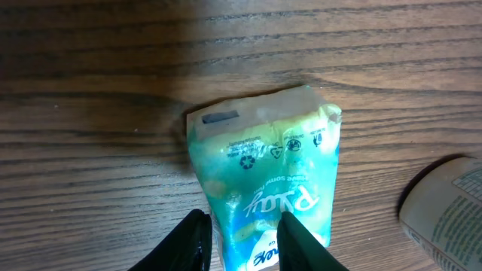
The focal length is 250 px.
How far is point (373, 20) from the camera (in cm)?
9.7
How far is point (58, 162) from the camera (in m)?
0.089
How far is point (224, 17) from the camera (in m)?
0.082
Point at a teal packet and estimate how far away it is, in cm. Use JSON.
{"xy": [263, 138], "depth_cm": 7.9}
